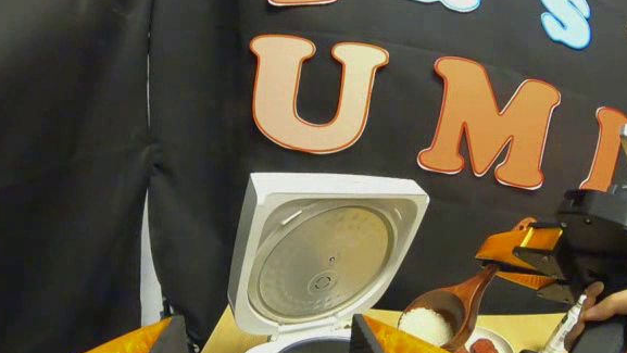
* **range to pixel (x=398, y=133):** 77.9 centimetres
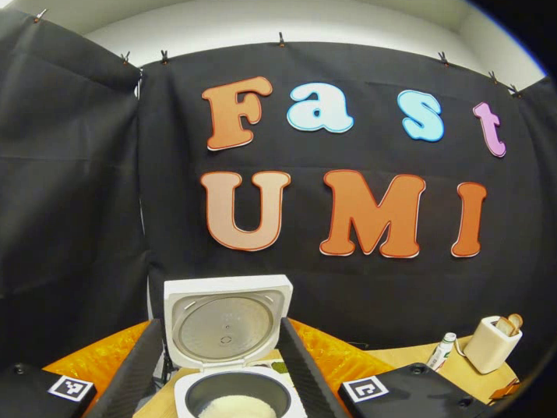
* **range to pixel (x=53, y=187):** 47.7 centimetres
